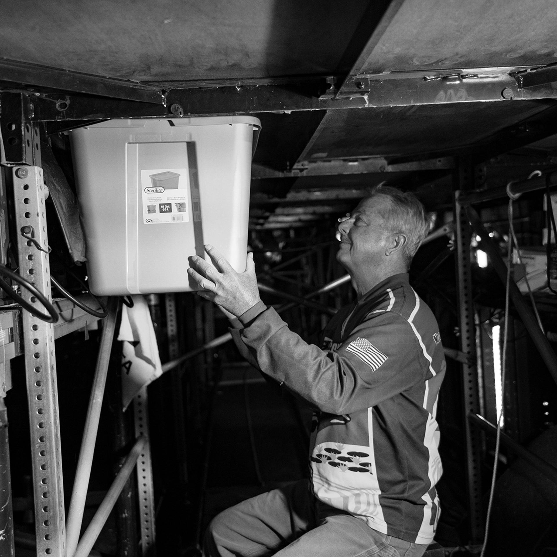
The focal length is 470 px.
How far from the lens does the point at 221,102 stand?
1249 millimetres

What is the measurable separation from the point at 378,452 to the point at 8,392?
7.63 feet

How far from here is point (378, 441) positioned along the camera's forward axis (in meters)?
1.46

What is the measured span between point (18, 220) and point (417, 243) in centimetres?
136

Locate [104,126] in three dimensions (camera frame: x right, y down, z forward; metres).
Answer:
(-0.47, -0.41, 1.27)

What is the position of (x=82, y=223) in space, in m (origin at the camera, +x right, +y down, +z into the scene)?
(-0.55, -0.15, 1.32)

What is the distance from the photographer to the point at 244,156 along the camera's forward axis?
131 centimetres

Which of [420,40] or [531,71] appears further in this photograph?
[531,71]

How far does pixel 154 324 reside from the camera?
2.54 meters

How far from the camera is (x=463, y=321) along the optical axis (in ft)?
7.33

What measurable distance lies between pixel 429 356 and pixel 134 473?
1.57 meters

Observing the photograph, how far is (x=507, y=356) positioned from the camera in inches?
102

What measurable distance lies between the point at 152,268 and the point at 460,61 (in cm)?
97

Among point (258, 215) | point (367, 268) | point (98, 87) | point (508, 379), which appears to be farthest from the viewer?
point (258, 215)

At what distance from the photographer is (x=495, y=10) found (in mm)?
943

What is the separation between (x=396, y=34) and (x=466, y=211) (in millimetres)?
1290

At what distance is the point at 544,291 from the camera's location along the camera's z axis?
246cm

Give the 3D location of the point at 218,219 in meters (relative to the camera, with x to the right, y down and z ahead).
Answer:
(-0.17, -0.16, 1.30)

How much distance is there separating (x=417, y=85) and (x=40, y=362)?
1210 millimetres

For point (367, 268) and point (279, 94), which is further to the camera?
point (367, 268)

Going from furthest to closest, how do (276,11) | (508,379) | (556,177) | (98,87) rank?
(508,379) → (556,177) → (98,87) → (276,11)

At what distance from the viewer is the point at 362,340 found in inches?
54.4
